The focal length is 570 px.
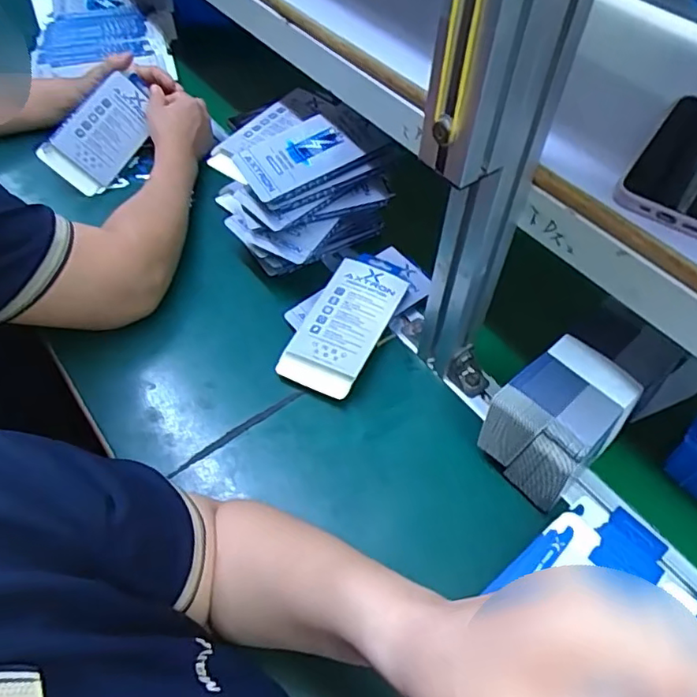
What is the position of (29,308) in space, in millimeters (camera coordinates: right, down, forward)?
(-291, -36, 517)

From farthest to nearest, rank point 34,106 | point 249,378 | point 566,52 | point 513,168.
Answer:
point 34,106, point 249,378, point 513,168, point 566,52

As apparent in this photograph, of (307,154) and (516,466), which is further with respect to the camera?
(307,154)

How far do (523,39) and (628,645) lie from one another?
0.282 m

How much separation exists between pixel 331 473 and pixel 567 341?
0.784 ft

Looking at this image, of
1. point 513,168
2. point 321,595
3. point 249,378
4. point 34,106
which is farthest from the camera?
point 34,106

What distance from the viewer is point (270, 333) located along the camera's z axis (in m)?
0.598

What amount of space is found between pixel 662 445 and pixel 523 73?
39.0 centimetres

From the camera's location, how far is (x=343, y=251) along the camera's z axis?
670 mm

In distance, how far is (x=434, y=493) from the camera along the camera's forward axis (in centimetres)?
51.1

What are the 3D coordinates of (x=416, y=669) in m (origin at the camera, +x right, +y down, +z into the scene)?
(0.027, 0.126, 0.223)

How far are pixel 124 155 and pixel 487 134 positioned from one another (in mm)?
566

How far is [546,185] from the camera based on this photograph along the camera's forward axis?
404 millimetres

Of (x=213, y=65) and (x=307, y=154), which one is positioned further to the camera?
(x=213, y=65)

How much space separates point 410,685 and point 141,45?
977 mm

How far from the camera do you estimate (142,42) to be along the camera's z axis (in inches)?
35.26

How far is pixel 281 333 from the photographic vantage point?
0.595 metres

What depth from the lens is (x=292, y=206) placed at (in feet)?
1.876

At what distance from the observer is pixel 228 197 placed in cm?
71.1

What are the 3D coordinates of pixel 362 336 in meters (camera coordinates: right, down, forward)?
(0.014, -0.012, 0.560)

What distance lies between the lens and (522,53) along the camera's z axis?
304 millimetres

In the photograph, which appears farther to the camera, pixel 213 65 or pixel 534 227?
pixel 213 65

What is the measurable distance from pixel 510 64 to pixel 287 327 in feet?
1.161
